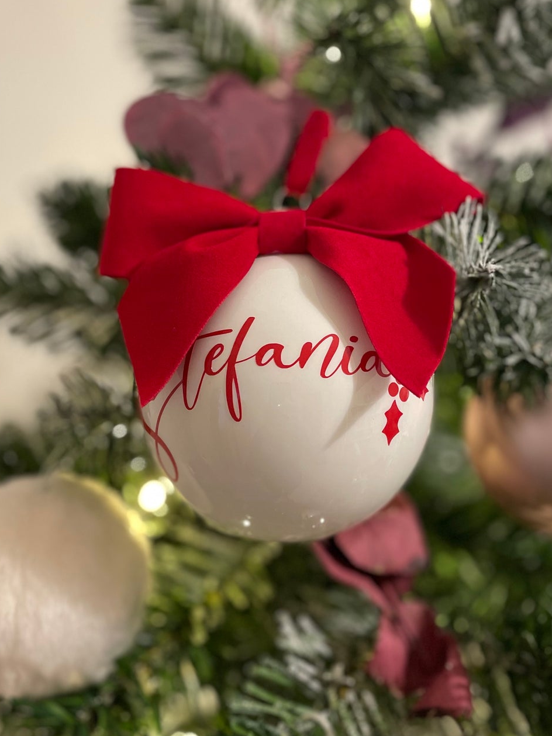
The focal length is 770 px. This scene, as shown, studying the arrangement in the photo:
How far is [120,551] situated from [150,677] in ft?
0.29

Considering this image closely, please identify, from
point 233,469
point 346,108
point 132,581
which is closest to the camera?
point 233,469

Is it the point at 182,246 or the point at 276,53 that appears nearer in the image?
the point at 182,246

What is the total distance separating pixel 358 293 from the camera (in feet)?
0.88

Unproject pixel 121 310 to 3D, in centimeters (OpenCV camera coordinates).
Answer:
(-6, -2, 30)

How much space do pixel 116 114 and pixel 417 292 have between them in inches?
20.8

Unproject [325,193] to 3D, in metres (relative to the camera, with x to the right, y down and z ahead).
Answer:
(0.02, -0.07, 0.30)

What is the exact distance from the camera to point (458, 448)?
0.67 metres

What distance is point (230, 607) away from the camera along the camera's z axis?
0.48 metres

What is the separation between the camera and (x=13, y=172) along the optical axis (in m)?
0.70

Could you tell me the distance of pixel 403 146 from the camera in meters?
0.30

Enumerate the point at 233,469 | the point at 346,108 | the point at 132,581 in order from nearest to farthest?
the point at 233,469, the point at 132,581, the point at 346,108

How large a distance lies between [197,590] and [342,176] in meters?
0.27

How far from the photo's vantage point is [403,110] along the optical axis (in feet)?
1.41

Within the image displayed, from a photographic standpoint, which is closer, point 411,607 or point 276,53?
point 411,607

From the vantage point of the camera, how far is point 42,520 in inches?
13.9

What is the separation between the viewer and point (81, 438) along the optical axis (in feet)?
1.31

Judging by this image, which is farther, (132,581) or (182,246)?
(132,581)

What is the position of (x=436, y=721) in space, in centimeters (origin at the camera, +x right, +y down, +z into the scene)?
(9, 20, 45)

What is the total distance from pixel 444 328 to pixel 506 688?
0.83 feet

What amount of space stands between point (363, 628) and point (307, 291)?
0.71ft

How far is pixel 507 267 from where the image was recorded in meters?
0.30

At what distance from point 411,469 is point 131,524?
155mm
